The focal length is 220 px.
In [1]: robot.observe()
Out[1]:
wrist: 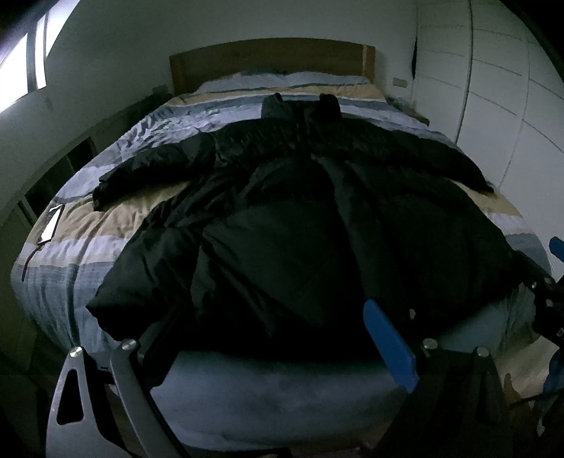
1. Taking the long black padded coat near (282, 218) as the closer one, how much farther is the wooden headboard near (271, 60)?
Roughly 46.8 inches.
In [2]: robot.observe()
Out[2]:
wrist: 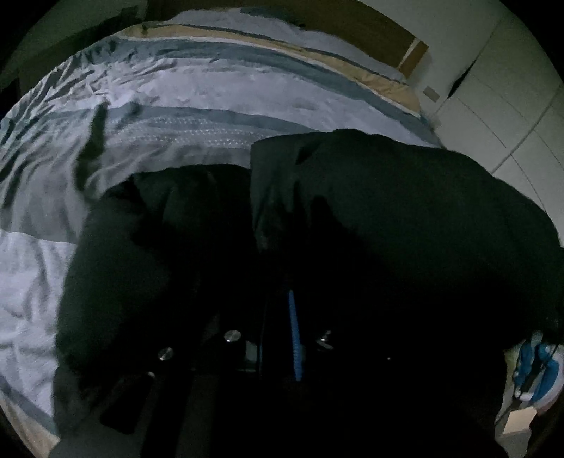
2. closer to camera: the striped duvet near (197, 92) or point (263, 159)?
Point (263, 159) is closer.
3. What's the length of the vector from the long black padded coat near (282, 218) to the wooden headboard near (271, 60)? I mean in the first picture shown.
About 75.8 inches, straight-line.
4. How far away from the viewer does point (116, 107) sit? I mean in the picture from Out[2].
Looks like 9.6 inches.
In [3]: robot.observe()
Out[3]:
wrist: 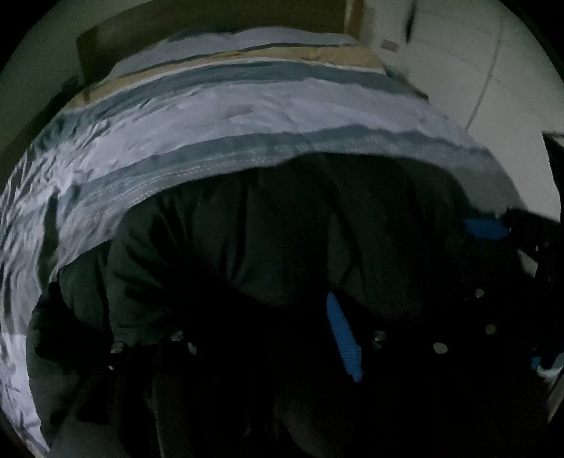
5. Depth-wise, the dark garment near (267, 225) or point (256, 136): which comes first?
That would be the dark garment near (267, 225).
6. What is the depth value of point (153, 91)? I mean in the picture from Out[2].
Point (153, 91) sits about 11.4 inches away.
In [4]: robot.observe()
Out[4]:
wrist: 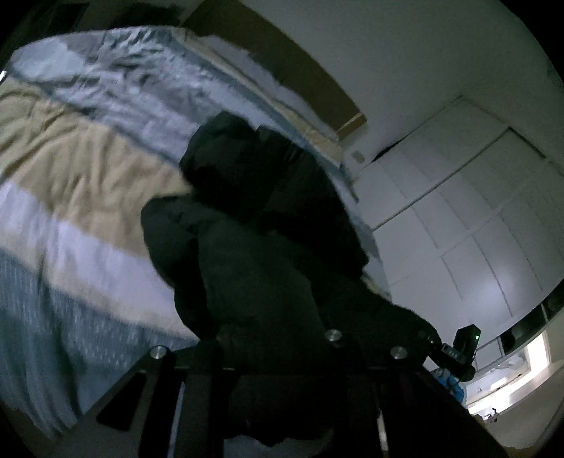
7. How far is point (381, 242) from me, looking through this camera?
68.7 inches from the camera.
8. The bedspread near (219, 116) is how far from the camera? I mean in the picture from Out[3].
Maybe 13.8 inches.
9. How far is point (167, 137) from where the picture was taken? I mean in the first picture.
It's about 28.2 inches away.
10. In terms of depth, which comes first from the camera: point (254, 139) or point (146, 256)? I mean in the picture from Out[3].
The closer one is point (146, 256).
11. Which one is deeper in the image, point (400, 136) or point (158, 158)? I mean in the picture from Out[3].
Point (400, 136) is the farther one.
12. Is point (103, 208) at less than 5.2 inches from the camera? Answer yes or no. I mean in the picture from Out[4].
No.
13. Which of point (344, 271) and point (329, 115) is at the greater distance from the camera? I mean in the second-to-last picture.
Point (329, 115) is farther.
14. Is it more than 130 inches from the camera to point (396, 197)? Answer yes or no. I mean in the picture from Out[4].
No.
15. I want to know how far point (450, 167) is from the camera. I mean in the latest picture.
Roughly 56.5 inches.
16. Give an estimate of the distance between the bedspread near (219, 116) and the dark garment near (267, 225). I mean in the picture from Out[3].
Roughly 13.2 inches in a straight line.
